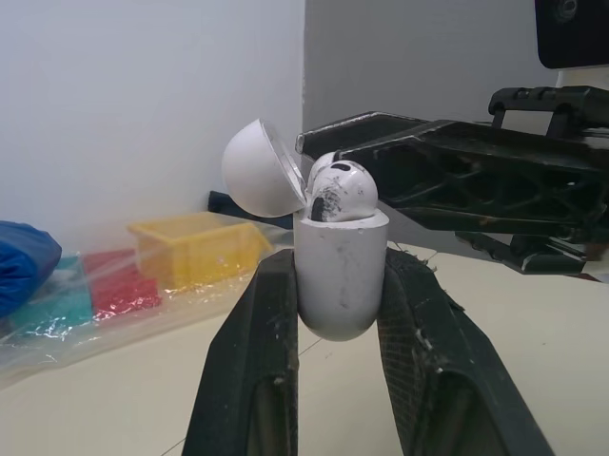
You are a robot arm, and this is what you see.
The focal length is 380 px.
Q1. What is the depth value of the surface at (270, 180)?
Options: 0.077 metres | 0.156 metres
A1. 0.077 metres

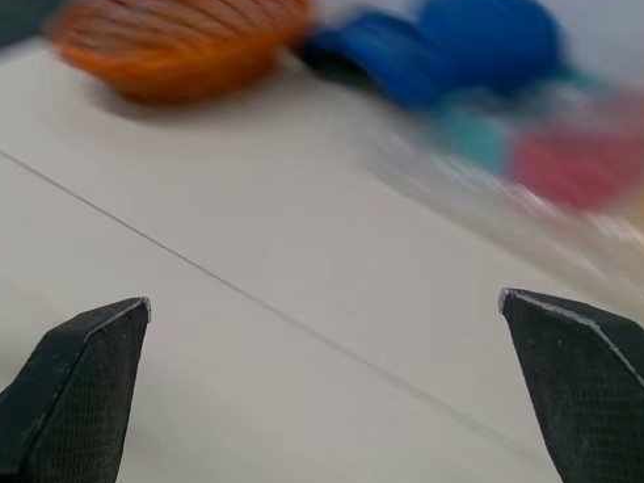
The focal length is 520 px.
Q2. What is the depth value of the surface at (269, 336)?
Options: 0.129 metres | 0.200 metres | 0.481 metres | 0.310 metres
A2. 0.310 metres

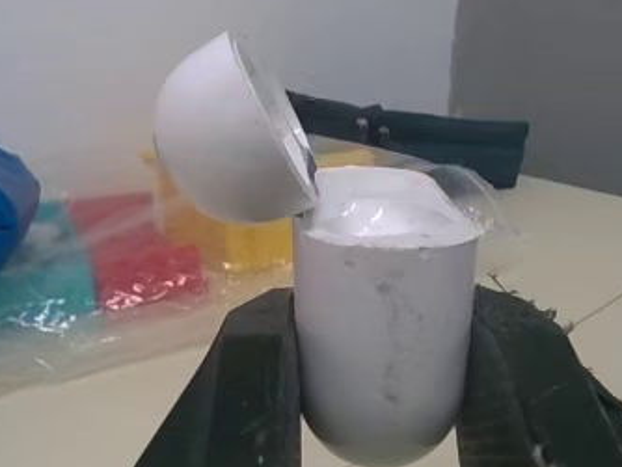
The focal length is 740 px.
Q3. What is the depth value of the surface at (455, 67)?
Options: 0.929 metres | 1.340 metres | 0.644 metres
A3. 0.929 metres

